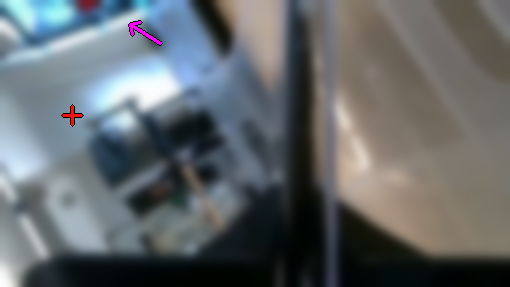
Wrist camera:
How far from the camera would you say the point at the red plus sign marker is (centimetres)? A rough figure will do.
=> 299 centimeters
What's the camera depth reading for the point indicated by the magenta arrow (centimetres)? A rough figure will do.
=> 324 centimeters
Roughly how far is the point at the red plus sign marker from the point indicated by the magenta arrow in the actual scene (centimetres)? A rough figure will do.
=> 114 centimeters
